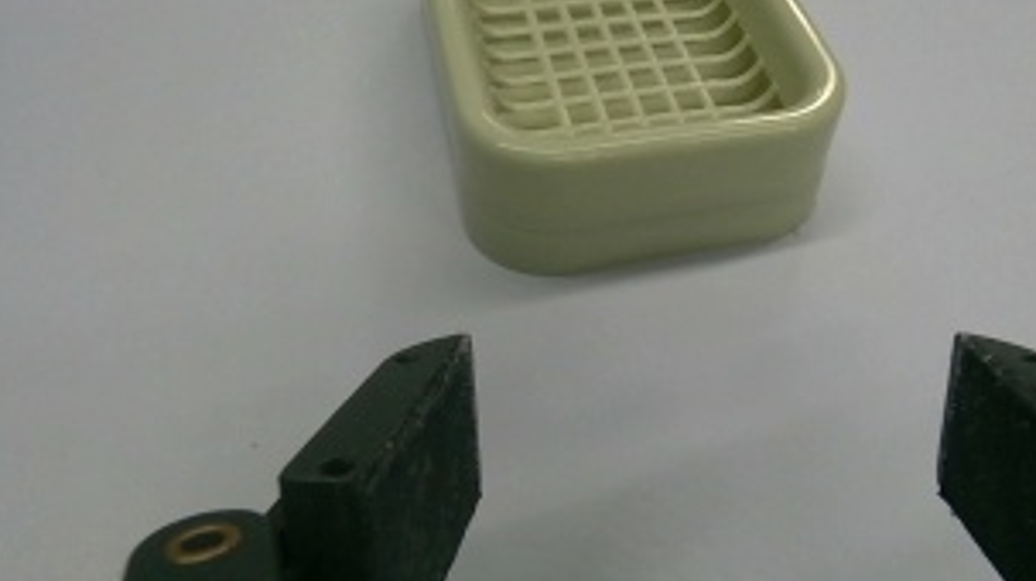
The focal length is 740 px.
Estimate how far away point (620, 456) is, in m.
0.141
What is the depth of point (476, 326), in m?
0.155
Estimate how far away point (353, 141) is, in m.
0.183
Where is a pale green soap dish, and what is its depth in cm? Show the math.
Position in the image: (644, 90)
Endpoints: (448, 109), (828, 55)
Apparent span = sqrt((828 - 448)**2 + (109 - 55)**2) = 384 px
Actual span ~ 8.3 cm
Depth = focal length * actual span / apparent span = 740 * 8.3 / 384 = 16.0 cm
